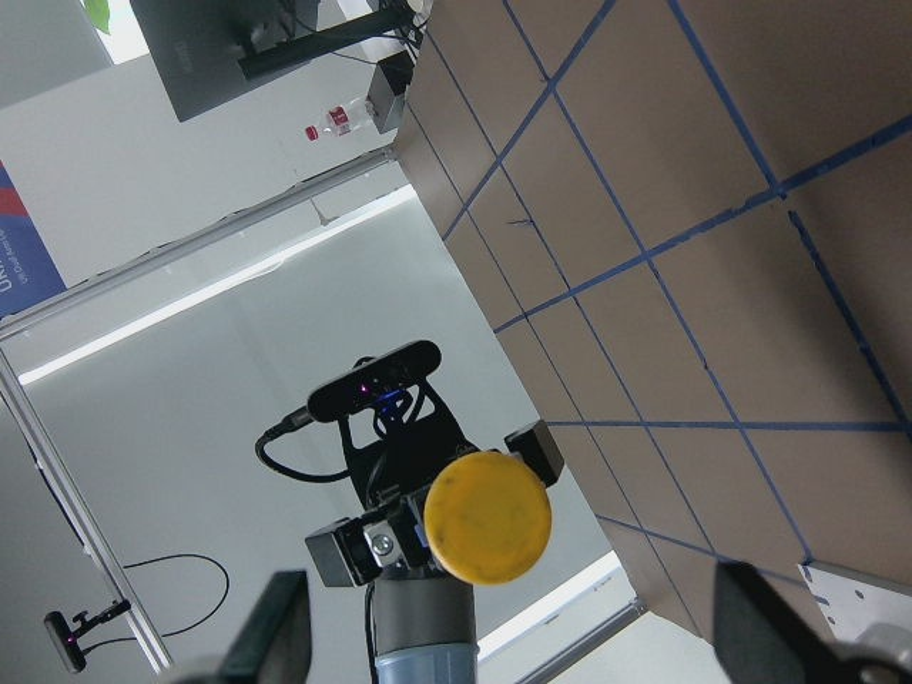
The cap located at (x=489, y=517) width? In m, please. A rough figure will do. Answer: 0.04 metres
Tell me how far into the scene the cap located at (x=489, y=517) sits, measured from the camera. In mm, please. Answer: 197 millimetres
